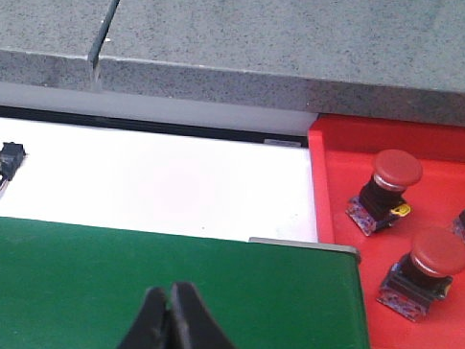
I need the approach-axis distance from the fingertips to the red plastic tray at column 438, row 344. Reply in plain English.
I'd say 203 millimetres.

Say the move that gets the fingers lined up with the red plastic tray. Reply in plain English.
Just 203 millimetres right and 164 millimetres down.

